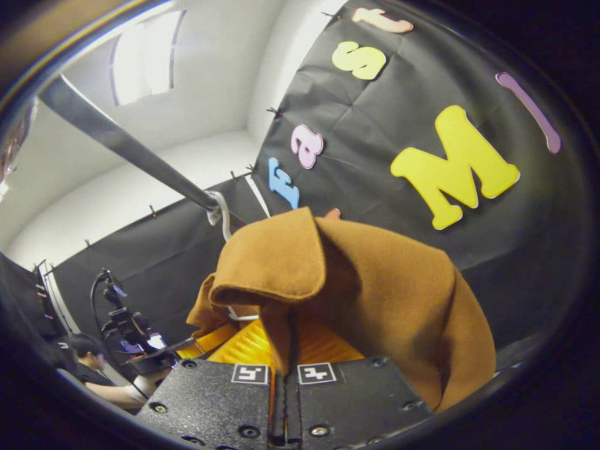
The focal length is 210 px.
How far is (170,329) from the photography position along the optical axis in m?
0.976

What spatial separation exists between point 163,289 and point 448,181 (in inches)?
67.15

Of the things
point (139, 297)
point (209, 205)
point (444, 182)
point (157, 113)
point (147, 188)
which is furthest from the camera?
point (147, 188)

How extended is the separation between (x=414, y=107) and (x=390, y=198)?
13.64 inches

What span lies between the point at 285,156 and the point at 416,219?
756mm

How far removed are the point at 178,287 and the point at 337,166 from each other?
4.526 feet

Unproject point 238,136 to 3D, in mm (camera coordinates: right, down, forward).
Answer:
(-748, -1269, 2210)

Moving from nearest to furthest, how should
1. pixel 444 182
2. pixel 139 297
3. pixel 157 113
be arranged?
pixel 444 182, pixel 139 297, pixel 157 113

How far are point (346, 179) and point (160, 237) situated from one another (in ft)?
4.604

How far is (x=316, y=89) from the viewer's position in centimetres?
68.2

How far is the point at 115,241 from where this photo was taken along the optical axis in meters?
1.106

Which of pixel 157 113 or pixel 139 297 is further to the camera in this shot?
pixel 157 113

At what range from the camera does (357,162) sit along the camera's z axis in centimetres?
67.2

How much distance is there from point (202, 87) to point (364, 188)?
1.878 m

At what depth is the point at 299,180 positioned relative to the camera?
3.244 feet

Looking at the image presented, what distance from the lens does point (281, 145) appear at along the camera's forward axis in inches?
40.32

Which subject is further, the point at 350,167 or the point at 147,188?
the point at 147,188

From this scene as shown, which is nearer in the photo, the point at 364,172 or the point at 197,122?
the point at 364,172

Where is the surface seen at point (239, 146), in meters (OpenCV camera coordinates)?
(-0.717, -1.082, 2.174)

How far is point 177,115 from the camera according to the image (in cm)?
144.5

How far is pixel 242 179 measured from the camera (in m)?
1.365

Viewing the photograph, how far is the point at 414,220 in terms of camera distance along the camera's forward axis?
552 millimetres

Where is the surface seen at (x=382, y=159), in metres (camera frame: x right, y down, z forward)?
(0.273, -0.241, 0.584)
